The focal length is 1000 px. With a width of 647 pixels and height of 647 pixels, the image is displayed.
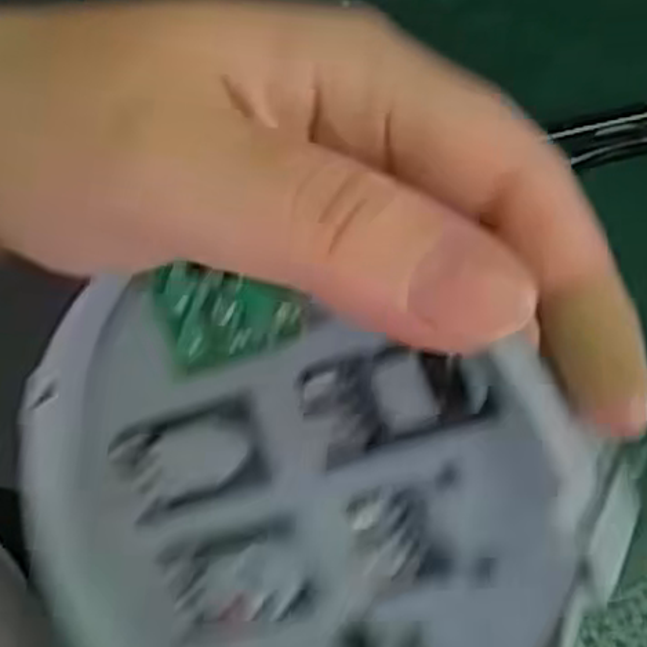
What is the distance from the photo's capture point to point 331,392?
0.18 metres

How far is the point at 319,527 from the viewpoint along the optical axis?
0.19 metres

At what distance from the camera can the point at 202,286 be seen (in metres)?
0.19

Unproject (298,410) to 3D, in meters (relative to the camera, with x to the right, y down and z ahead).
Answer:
(-0.004, 0.015, 0.188)

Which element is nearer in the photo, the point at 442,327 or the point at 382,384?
the point at 442,327

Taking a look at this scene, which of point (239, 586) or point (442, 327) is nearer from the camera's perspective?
point (442, 327)

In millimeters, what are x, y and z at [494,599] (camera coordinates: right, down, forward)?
(30, 46, 181)

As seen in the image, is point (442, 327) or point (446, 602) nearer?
point (442, 327)

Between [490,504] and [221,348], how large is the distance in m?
0.06

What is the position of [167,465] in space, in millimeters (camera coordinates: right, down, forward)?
(-30, 26, 203)

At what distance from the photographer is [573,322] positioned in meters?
0.16

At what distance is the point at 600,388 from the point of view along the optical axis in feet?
0.53

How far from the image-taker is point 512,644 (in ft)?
0.60

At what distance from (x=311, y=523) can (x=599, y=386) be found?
0.197 feet

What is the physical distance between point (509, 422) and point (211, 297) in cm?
5.8

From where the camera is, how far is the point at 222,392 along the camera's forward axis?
19.3cm

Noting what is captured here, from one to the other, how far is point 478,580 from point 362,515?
2.3 cm

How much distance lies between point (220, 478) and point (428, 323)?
0.07m

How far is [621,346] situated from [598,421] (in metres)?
0.01

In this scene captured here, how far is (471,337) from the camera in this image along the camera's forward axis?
143 mm

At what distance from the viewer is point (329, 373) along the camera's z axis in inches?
7.18
